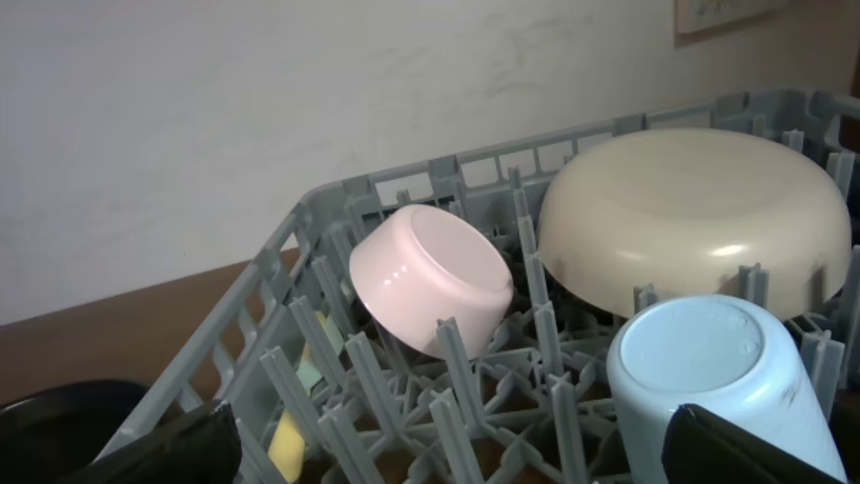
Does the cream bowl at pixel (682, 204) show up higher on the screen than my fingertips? Yes.
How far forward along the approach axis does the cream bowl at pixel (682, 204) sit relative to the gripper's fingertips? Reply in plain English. Moving straight along its axis, the tool tip reaches the level of the cream bowl at pixel (682, 204) after 195 mm.
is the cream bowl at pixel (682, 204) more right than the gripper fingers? yes
